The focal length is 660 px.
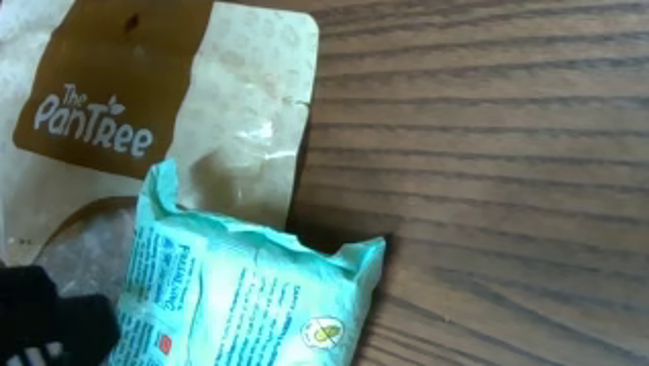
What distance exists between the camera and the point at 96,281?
0.24m

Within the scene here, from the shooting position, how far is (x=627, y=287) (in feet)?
0.52

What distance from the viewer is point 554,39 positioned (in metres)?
0.16

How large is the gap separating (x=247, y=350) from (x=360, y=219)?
0.168 feet

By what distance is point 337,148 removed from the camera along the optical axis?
210 mm

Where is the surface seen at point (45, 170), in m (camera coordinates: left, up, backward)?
(0.098, 0.004, -0.249)

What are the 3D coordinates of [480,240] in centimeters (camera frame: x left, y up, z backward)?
(-4.4, -1.6, -18.3)

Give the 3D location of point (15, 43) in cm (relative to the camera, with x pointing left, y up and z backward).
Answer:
(12.0, 5.5, -27.4)

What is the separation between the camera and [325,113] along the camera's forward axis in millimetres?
211

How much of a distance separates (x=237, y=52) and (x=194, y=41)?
0.02 meters

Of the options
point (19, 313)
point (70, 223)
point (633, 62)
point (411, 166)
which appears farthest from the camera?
point (70, 223)

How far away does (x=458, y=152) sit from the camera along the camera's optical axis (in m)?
0.18

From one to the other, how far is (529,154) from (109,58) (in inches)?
6.07

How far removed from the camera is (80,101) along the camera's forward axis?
0.808 ft

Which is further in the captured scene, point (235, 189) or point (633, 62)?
point (235, 189)

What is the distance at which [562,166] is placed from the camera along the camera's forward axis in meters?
0.17

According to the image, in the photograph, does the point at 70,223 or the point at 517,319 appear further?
the point at 70,223

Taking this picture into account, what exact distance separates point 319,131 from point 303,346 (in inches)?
2.62

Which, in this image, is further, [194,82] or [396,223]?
[194,82]

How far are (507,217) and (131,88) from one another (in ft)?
0.45

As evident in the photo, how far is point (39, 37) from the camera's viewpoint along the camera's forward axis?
266 millimetres

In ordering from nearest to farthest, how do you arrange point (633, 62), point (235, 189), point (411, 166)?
point (633, 62) → point (411, 166) → point (235, 189)

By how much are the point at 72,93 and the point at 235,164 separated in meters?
0.07
